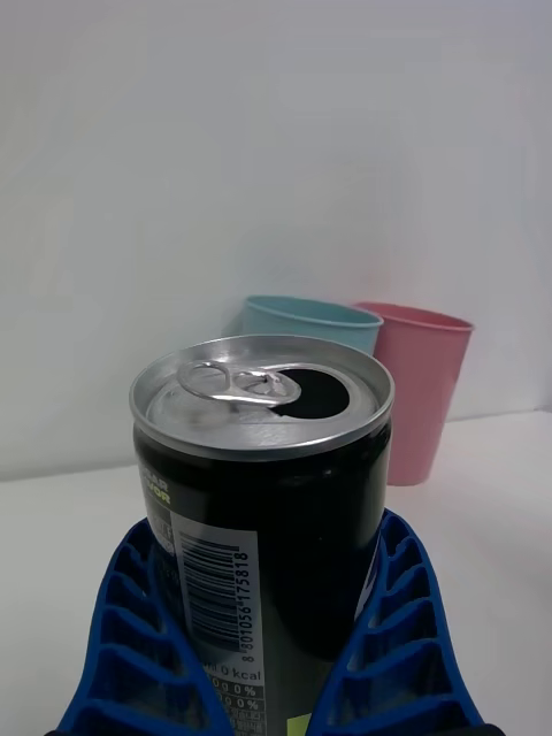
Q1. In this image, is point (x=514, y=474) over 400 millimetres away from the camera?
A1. Yes

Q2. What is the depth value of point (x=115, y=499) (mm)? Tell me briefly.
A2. Looks like 497 millimetres.

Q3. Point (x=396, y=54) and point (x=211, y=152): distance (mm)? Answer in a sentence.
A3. It's about 290 millimetres.

